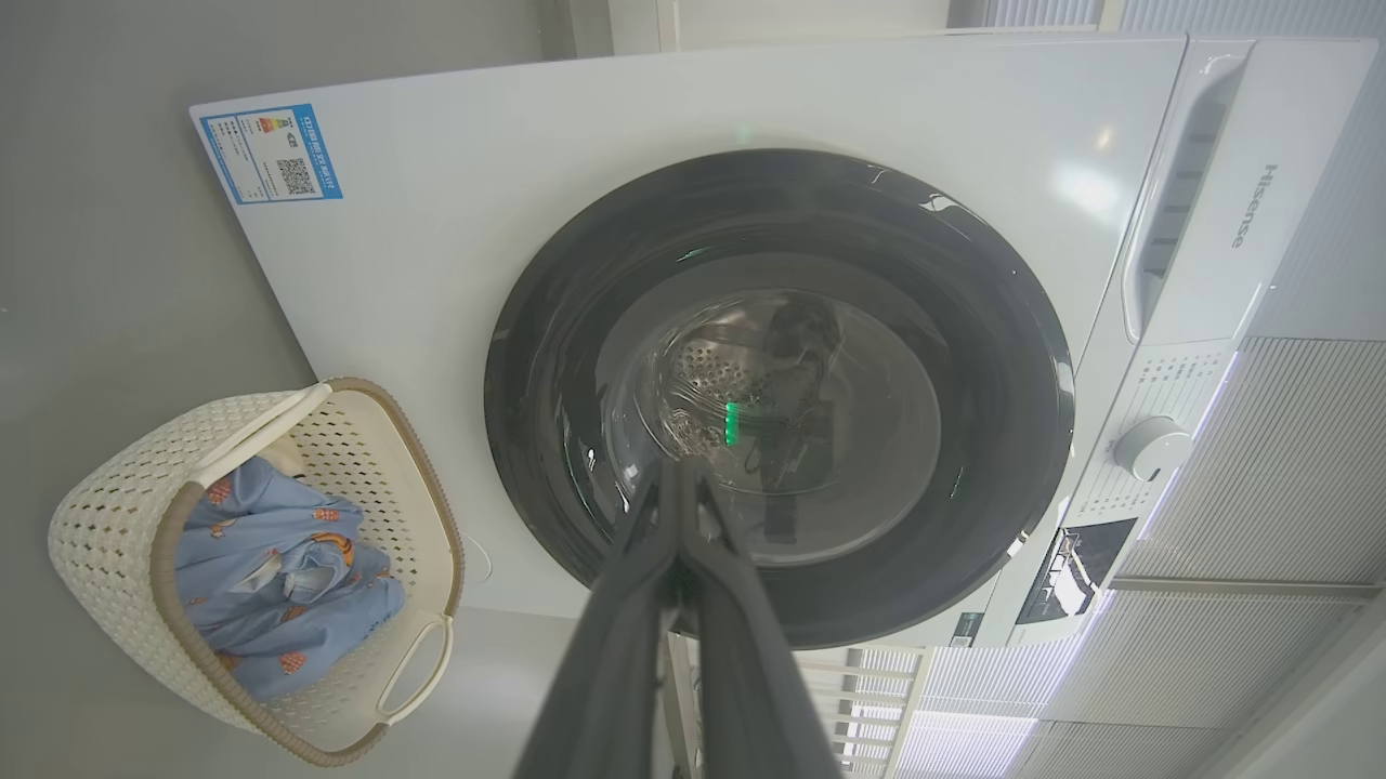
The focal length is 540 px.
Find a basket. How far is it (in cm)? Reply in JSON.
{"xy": [122, 512], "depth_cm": 30.1}
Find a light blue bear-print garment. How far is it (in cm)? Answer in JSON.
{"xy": [290, 591], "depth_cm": 41.6}
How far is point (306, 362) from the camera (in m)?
0.517
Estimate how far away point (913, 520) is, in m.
0.471
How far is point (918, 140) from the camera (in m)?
0.329
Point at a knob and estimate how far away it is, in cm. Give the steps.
Position in the image: (1156, 445)
Opposite edges: (1130, 472), (1177, 425)
Size in the image = sqrt((1177 - 1130)^2 + (472 - 425)^2) = 66 px
True size: about 5.0 cm
Depth = focal length * true size / size in the image = 540 * 5.0 / 66 = 40.9 cm
